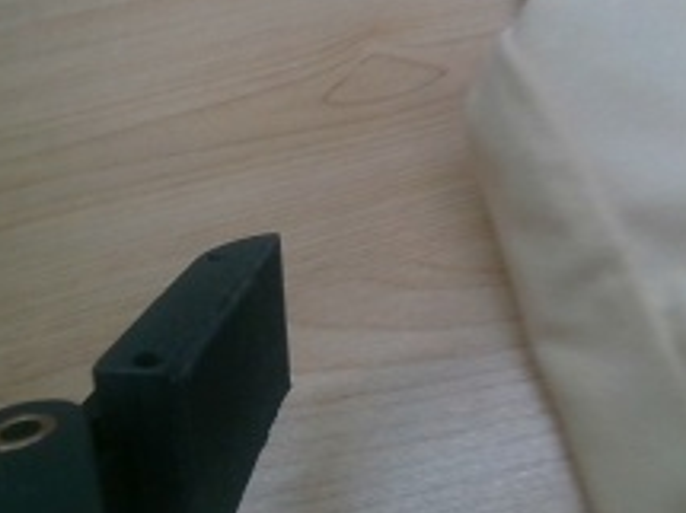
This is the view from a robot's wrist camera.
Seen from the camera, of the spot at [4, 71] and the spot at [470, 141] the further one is the spot at [4, 71].
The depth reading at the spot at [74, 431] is three inches.
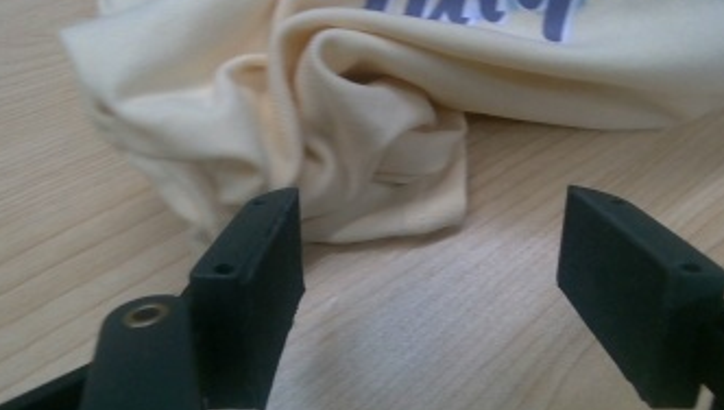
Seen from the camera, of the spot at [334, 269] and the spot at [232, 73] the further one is the spot at [334, 269].
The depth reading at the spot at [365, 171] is five inches.
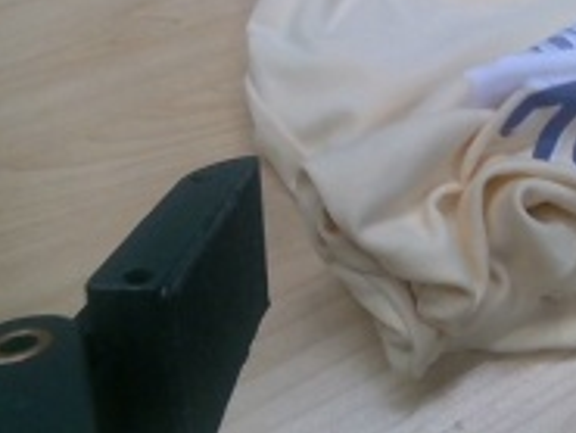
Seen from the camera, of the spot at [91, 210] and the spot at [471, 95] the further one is the spot at [91, 210].
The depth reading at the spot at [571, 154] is eight inches.
